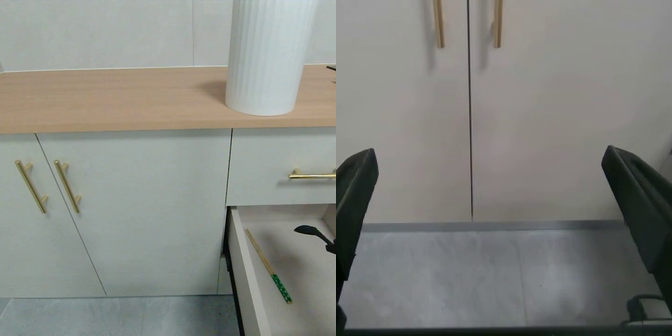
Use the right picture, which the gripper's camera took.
Measure how much further back the spot at [447, 150] is relative to the spot at [429, 102]. -> It's 8.5 centimetres deeper.
In this picture, how far from the camera is the cabinet doors near [470, 103]? -> About 54.9 centimetres from the camera.
Tell me which of the spot at [534, 181] and the spot at [408, 108] sits nearer to the lens. -> The spot at [408, 108] is closer to the camera.
What is the depth value of the spot at [402, 116]? -> Looks like 55.2 centimetres.
How far do you reckon the spot at [408, 108] is from the cabinet doors near [470, 103]? -> Somewhere around 11.6 centimetres.
